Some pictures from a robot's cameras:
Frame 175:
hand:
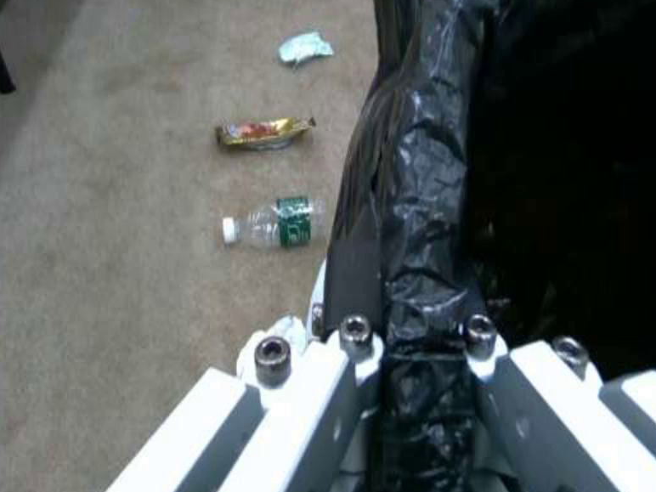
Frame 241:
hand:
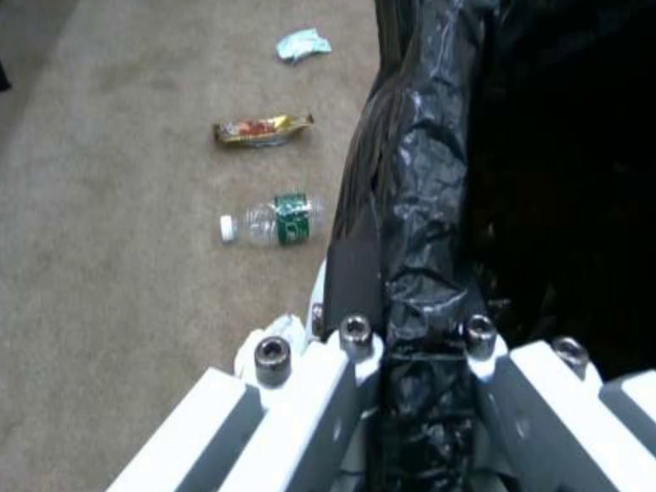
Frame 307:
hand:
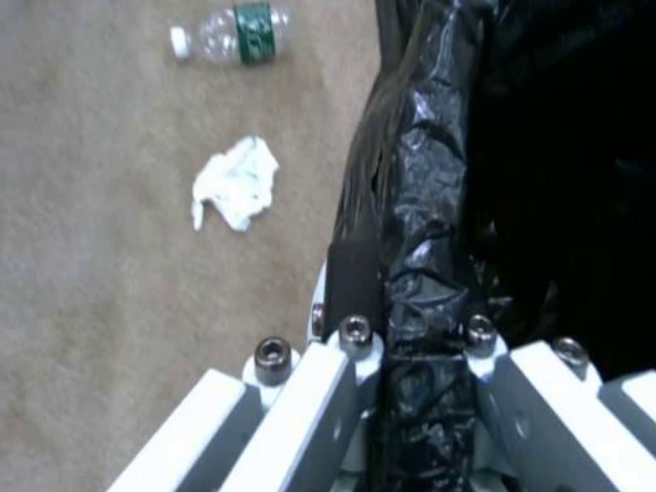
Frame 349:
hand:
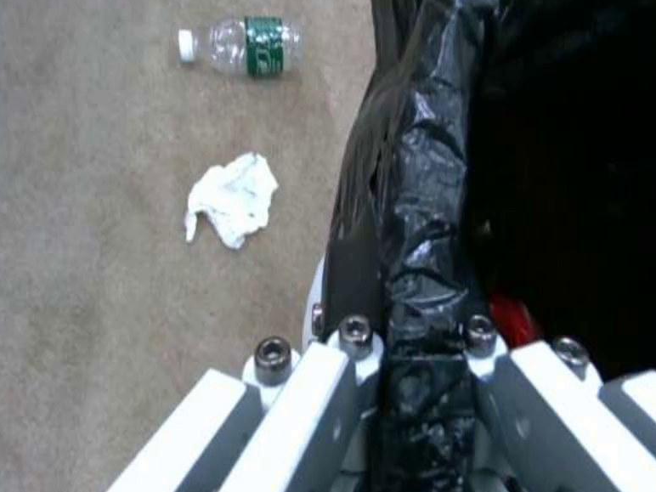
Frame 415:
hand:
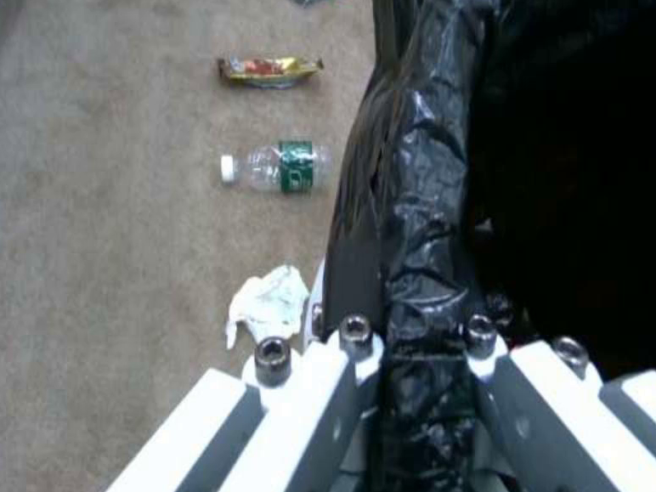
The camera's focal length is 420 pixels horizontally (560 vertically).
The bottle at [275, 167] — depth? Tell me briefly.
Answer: About 66 centimeters from the camera.
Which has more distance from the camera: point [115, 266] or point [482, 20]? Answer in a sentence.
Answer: Point [115, 266] is further.
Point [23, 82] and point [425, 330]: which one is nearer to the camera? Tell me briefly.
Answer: Going with point [425, 330].
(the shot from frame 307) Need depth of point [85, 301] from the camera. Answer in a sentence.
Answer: The camera is 49 centimeters from point [85, 301].
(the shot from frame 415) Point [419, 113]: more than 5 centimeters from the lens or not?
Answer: yes
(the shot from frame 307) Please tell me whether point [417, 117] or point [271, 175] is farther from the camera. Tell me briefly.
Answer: Probably point [271, 175].
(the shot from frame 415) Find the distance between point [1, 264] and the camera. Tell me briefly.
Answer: 56 centimeters from the camera.
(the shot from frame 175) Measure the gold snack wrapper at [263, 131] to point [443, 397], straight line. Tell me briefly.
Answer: Around 80 centimeters.
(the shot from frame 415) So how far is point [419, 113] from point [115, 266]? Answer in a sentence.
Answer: They're about 57 centimeters apart.
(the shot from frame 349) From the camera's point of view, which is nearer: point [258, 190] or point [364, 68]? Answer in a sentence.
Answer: That's point [258, 190].
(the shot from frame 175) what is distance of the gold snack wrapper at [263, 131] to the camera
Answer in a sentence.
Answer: Its depth is about 85 centimeters.
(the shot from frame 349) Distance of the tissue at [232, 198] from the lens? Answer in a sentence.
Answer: The depth is 54 centimeters.
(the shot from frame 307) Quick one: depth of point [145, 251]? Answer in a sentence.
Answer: The camera is 52 centimeters from point [145, 251].
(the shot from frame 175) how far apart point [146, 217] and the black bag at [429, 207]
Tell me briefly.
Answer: Around 70 centimeters, point to point.
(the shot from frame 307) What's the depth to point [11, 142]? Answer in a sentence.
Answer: I'd say 54 centimeters.
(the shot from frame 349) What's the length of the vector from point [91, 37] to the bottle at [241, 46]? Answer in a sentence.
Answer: It comes to 21 centimeters.
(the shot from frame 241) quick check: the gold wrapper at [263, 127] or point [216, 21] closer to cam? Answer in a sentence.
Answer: Pretty sure it's the gold wrapper at [263, 127].
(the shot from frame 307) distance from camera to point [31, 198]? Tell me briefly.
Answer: Estimated at 52 centimeters.
